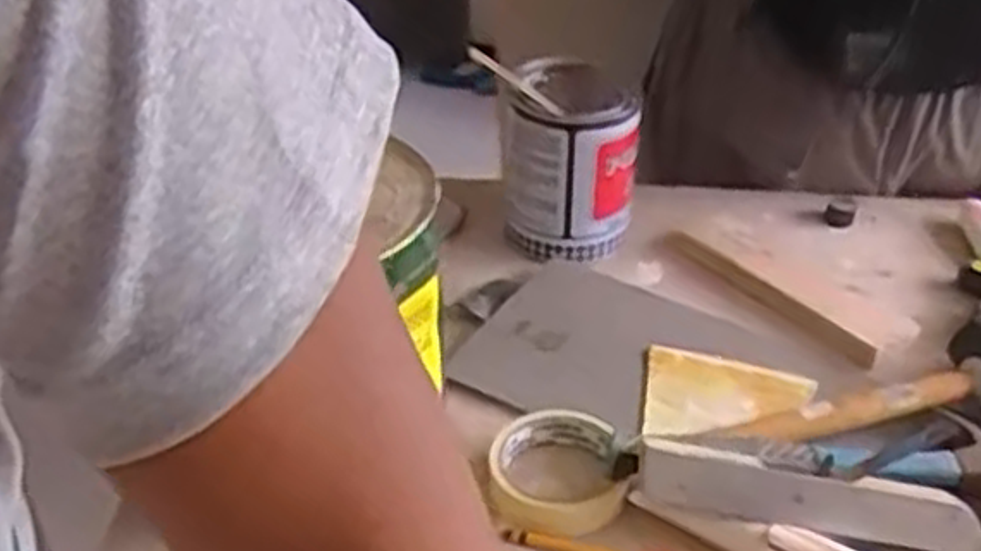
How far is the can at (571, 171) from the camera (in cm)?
91.4
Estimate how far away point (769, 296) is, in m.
0.89
